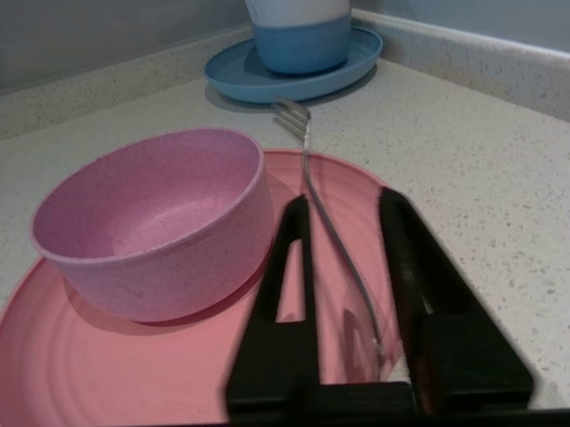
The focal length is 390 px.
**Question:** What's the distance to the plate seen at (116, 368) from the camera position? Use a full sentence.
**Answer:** In camera coordinates, the plate seen at (116, 368) has a depth of 18.8 cm.

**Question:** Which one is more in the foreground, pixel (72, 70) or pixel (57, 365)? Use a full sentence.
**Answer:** Of pixel (72, 70) and pixel (57, 365), the camera is closer to pixel (57, 365).

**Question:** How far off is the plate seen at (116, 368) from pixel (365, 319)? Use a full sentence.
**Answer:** The 3D distance between pixel (365, 319) and the plate seen at (116, 368) comes to 12.1 cm.

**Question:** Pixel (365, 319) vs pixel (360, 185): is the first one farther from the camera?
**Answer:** No.

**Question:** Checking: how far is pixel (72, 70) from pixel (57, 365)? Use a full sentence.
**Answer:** The actual distance between pixel (72, 70) and pixel (57, 365) is close to 41.1 cm.

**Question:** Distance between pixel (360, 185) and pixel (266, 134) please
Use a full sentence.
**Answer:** The distance separating pixel (360, 185) and pixel (266, 134) is roughly 14.4 cm.

